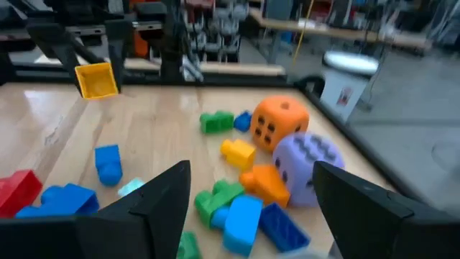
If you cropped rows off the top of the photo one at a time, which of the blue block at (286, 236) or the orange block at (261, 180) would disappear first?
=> the orange block
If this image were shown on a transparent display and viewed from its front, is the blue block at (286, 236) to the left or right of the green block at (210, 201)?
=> right
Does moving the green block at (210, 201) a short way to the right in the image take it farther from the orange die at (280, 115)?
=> no
